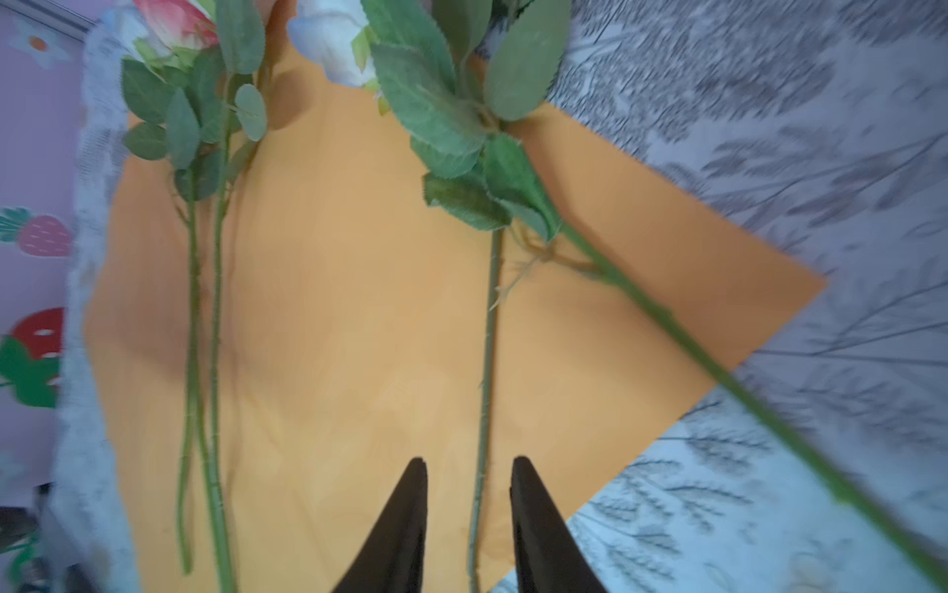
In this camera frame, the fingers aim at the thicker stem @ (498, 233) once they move up.
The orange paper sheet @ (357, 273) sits 15.2 cm from the gripper's fingertips.
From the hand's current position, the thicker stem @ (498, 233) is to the right.
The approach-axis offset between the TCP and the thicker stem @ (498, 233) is 9.8 cm.
